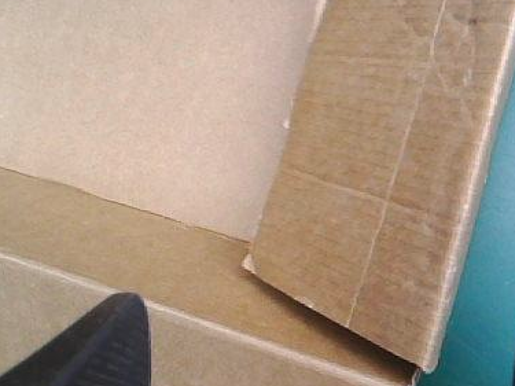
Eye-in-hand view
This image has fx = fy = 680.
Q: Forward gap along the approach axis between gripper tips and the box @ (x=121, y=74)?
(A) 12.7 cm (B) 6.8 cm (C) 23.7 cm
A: (C)
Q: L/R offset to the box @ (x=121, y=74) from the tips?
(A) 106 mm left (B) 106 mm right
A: (A)
